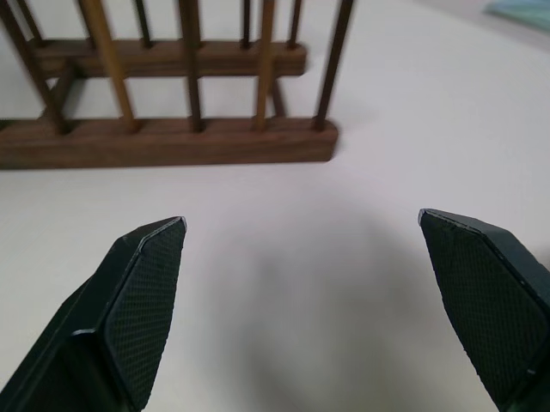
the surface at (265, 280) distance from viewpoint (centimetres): 16
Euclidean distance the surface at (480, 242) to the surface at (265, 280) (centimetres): 10
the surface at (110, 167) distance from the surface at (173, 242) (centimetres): 14
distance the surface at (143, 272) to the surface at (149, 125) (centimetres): 15
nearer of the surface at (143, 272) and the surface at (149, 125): surface at (143, 272)
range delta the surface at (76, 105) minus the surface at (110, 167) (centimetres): 3
